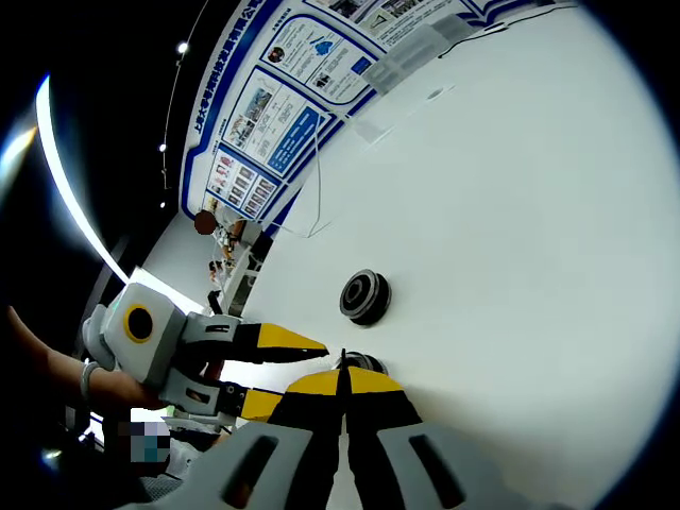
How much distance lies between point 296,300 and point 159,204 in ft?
14.819

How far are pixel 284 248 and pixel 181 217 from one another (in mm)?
4544

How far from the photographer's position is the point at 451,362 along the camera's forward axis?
0.335ft

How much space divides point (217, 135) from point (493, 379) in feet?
10.554

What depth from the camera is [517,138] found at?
12.5 cm

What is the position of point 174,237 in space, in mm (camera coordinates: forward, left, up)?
(3569, 3387, 519)

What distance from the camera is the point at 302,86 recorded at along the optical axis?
5.395ft

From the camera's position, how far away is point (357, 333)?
17.8 centimetres

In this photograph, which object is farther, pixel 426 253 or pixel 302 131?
pixel 302 131

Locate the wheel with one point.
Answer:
(364, 364)

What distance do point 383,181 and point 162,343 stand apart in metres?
0.314

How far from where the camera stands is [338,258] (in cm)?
28.1

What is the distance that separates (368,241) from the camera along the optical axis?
9.59 inches

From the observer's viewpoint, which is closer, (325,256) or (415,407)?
(415,407)

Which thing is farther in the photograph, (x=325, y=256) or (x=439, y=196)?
(x=325, y=256)

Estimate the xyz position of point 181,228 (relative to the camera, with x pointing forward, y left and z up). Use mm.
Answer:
(3653, 3285, 695)

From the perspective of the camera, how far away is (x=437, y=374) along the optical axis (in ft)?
0.343

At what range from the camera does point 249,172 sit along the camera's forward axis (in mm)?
2677
